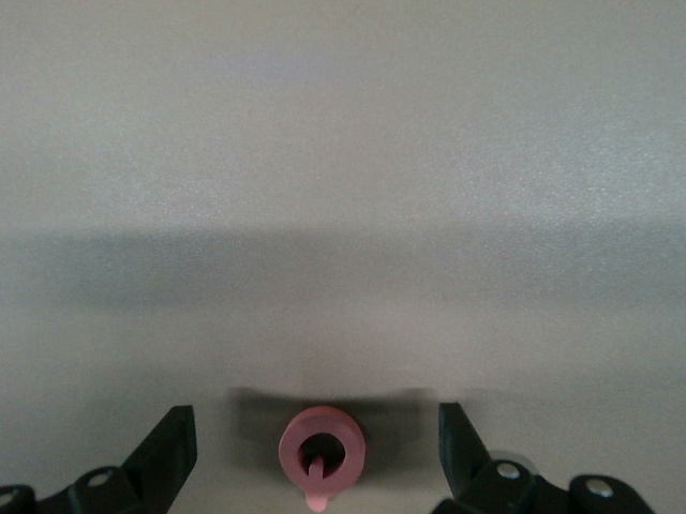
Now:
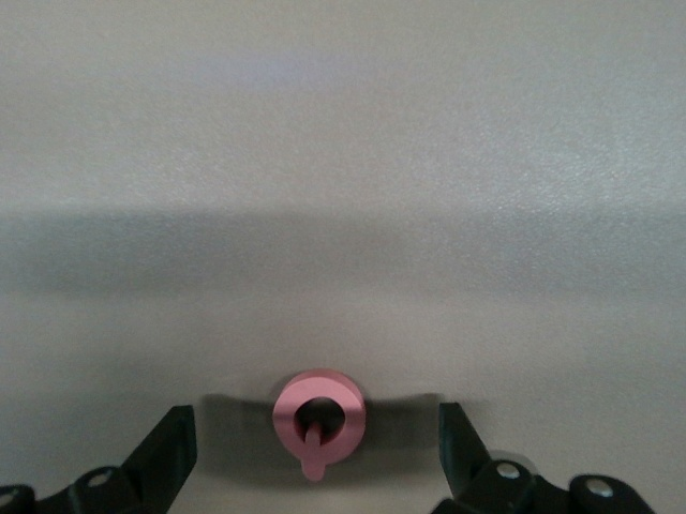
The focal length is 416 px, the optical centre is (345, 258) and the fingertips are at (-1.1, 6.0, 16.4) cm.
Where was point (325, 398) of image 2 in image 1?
[326, 434]
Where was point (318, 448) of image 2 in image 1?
[321, 480]
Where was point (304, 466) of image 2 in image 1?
[308, 498]
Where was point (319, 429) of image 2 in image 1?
[322, 463]
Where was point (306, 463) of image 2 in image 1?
[309, 494]
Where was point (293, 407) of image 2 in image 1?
[297, 441]
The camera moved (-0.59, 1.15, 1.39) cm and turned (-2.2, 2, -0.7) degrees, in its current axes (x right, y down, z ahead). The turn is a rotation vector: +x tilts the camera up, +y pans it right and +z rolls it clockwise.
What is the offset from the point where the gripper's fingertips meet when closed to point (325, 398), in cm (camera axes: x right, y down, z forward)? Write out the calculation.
Match in image 1: (326, 434)
Lens distortion: small
Corrected for the turn = (326, 434) rotated by (2.2, -2, 0.7) degrees = (310, 416)
Parallax in y = 416 - 398 = 18 px
Pixels from centre = 416 - 258 = 158 px
Depth = (focal length × move down - pixels from centre × move ahead) / parallax = (416 × 1.15 - 158 × 1.39) / 18 = (478.4 - 219.62) / 18 = 258.78 / 18 = 14.4 cm
Right of the camera = (x - centre x) × depth / focal length = (325 - 345) × 14.4 / 416 = -0.7 cm
Down from the camera = (y - centre y) × depth / focal length = (398 - 258) × 14.4 / 416 = 4.8 cm
From the fingertips = (right, down, depth) - fingertips = (-0.7, 4.8, 14.4) - (-1.1, 6.0, 16.4) = (0.4, -1.2, -2.0) cm
Would closing now pinch that exact spot? maybe
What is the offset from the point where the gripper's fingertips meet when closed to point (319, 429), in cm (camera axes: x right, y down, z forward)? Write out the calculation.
Match in image 1: (322, 463)
Lens distortion: small
Corrected for the turn = (322, 463) rotated by (2.2, -2, 0.7) degrees = (306, 444)
Parallax in y = 444 - 429 = 15 px
Pixels from centre = 444 - 258 = 186 px
Depth = (focal length × move down - pixels from centre × move ahead) / parallax = (416 × 1.15 - 186 × 1.39) / 15 = (478.4 - 258.54) / 15 = 219.86 / 15 = 14.7 cm
Right of the camera = (x - centre x) × depth / focal length = (319 - 345) × 14.7 / 416 = -0.9 cm
Down from the camera = (y - centre y) × depth / focal length = (429 - 258) × 14.7 / 416 = 6.0 cm
From the fingertips = (right, down, depth) - fingertips = (-0.9, 6.0, 14.7) - (-1.1, 6.0, 16.4) = (0.2, 0.0, -1.7) cm
Would closing now pinch that exact spot? yes
